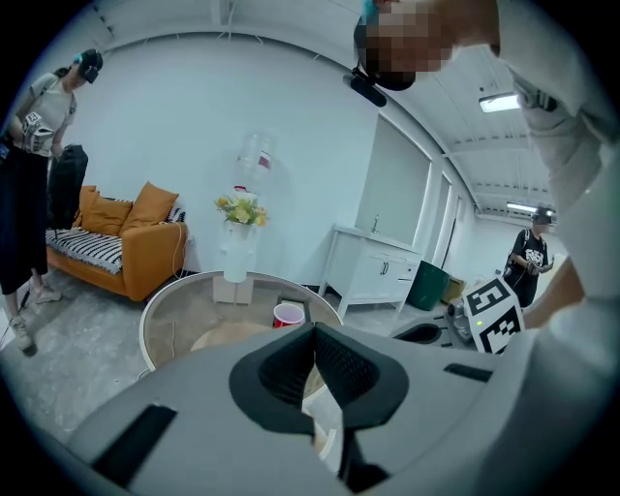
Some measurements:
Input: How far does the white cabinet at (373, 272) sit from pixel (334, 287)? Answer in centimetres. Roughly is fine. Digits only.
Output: 40
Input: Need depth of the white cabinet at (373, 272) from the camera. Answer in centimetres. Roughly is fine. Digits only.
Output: 124
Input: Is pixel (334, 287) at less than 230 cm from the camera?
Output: Yes.
